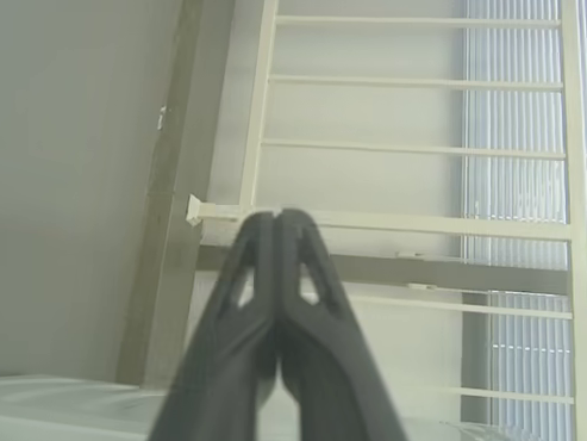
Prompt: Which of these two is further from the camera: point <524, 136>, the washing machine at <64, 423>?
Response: point <524, 136>

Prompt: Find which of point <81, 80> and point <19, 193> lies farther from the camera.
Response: point <81, 80>

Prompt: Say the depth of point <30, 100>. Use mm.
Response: 848 mm

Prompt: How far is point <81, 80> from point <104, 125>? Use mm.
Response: 113 mm

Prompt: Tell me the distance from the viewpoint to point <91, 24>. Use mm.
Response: 990 mm

